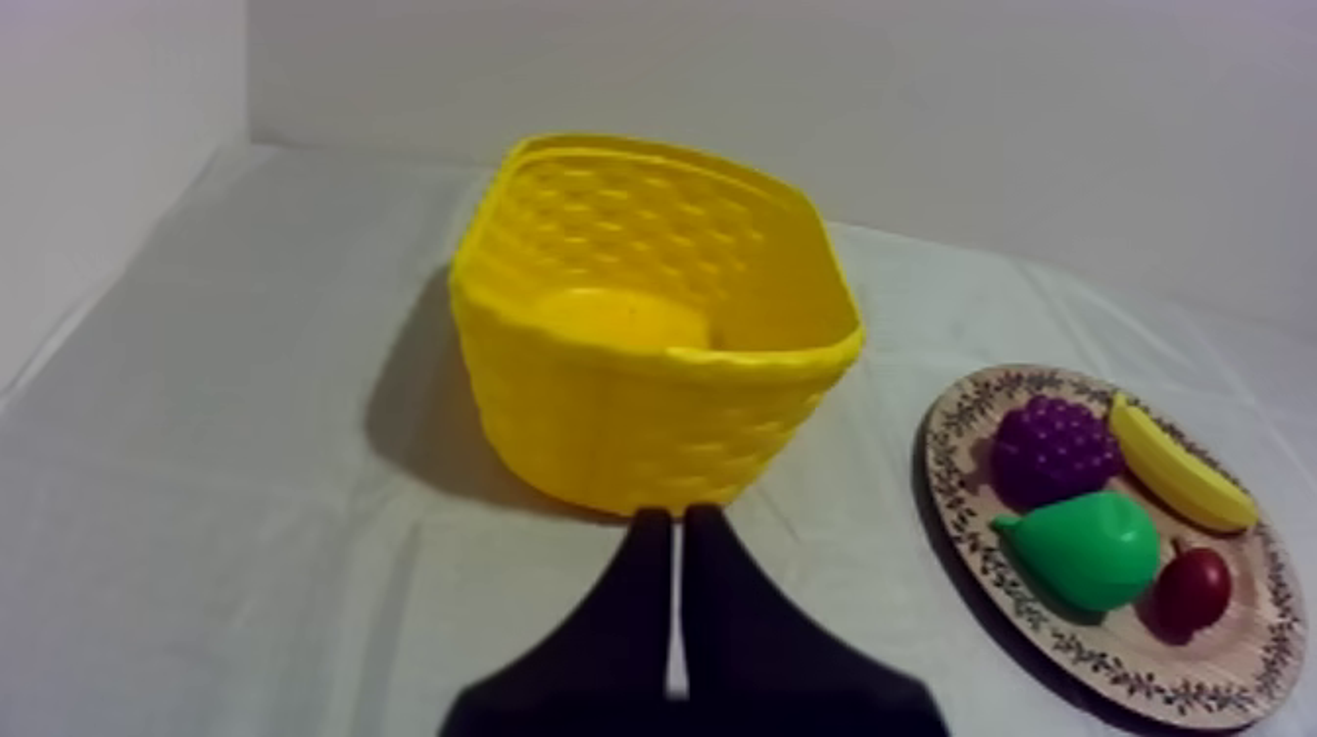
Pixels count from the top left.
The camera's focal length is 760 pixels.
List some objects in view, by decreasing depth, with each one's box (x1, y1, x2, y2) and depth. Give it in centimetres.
1. yellow plastic basket: [451, 135, 862, 514]; 51.1 cm
2. yellow toy banana: [1109, 394, 1258, 533]; 43.4 cm
3. purple toy grapes: [992, 396, 1123, 508]; 41.0 cm
4. red toy fruit: [1152, 541, 1233, 635]; 34.4 cm
5. green toy fruit: [994, 490, 1158, 612]; 34.2 cm
6. round patterned plate: [923, 365, 1305, 729]; 33.4 cm

